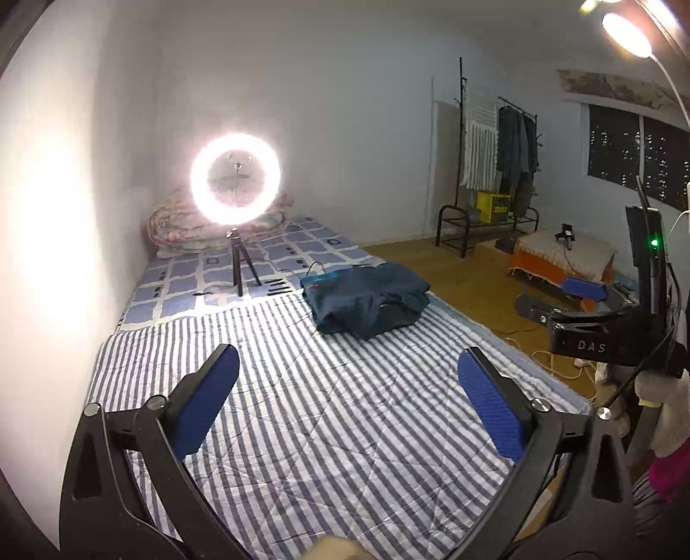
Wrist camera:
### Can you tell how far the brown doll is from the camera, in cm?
Brown doll not visible.

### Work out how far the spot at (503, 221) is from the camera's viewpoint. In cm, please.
212.6

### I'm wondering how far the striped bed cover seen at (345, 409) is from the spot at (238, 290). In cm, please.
51.4

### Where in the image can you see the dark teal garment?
(367, 302)

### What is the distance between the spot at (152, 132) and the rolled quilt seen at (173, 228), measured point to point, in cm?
73.7

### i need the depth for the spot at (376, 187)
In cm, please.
197.6

